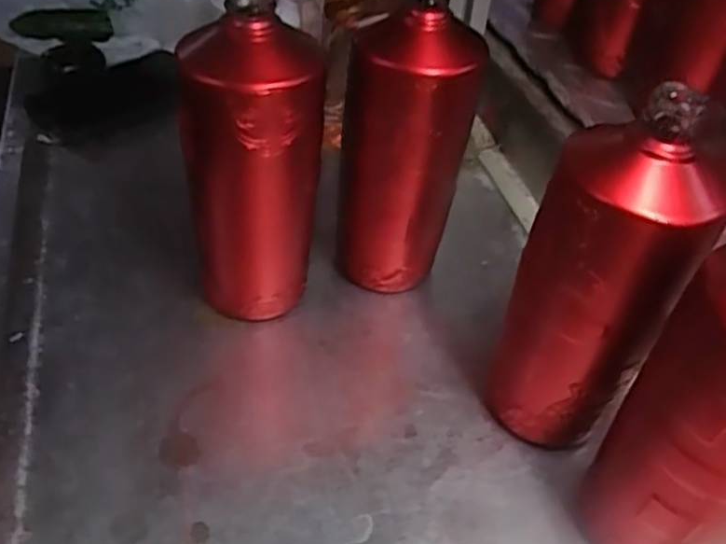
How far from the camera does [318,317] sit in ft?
1.680

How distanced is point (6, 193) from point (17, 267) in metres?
0.093

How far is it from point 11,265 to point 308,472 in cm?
27.1

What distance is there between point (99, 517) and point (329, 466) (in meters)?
0.129

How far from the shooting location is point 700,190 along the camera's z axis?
0.333 meters

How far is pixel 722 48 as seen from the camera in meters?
0.641

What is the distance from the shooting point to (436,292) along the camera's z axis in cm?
54.1

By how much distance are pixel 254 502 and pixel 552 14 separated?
78.9cm

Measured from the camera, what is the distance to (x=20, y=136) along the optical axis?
24.28 inches

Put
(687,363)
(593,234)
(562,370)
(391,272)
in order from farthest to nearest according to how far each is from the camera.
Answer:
1. (391,272)
2. (562,370)
3. (593,234)
4. (687,363)

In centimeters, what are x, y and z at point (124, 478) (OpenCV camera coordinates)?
(-13.3, 11.5, 38.9)

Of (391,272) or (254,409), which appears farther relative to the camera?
(391,272)

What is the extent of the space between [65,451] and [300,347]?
16.2 cm

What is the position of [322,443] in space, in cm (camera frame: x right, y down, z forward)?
(-2.4, 10.3, 42.3)

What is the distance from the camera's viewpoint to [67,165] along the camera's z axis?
0.616 metres

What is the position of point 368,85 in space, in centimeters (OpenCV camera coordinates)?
(0.4, -12.2, 46.3)

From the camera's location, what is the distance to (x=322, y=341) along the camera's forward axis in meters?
0.493

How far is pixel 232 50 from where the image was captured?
40.6cm

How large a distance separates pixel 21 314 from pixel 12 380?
0.060m

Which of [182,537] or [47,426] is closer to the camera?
[182,537]

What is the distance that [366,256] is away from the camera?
522 millimetres

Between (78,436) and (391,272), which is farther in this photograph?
(391,272)

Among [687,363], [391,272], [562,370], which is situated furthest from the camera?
[391,272]
